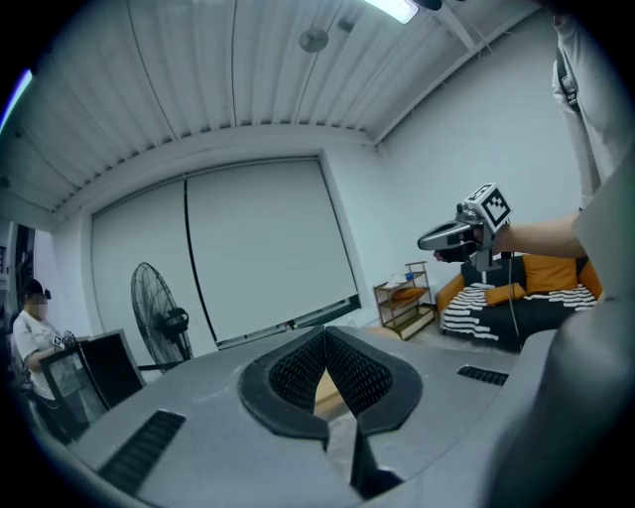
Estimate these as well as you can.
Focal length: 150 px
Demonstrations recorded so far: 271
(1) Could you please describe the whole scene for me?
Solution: A fisheye view looks past a dark gripper with textured inner pads into a room with pale walls and a ribbed ceiling. Large pale blinds cover the window, with a black fan in front of them and a person in a white top at the left. On the right, someone's arm extends towards a handheld device with a black-and-white marker cube, and behind it is a dark sofa with orange cushions and a striped throw.
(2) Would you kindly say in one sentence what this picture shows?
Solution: It shows a wide-angle view from a gripper in a room with a fan, covered windows, a sofa and people, one of whom is holding out a device with a marker on it.
(3) For the log: distance between the spot at pixel (x=419, y=265) and the big white blind located at (x=263, y=249)? Measure in metres.
Solution: 1.97 m
(4) Depth to the spot at pixel (x=419, y=265), please. Measure in metres.
Solution: 1.81 m
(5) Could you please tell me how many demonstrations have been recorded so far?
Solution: 271 demonstrations.
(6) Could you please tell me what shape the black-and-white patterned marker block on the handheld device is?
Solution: It is cube-shaped.
